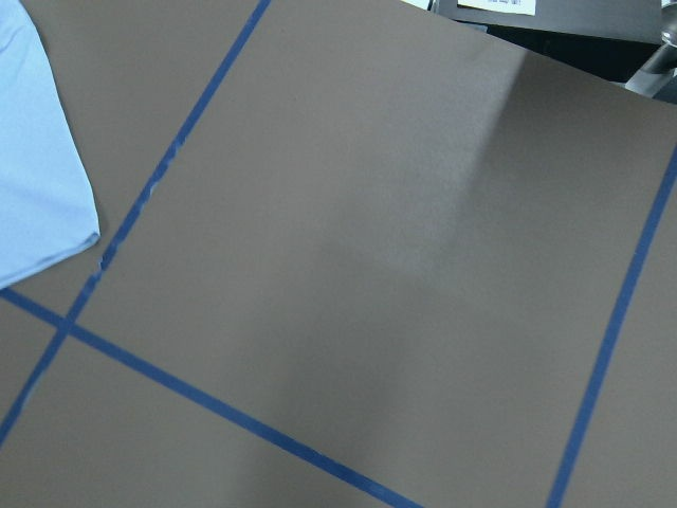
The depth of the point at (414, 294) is 40 centimetres.
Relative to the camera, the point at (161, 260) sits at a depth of 42 centimetres.
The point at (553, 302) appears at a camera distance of 40 centimetres.
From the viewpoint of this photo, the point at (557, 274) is 41 centimetres away.
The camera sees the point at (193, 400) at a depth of 39 centimetres.
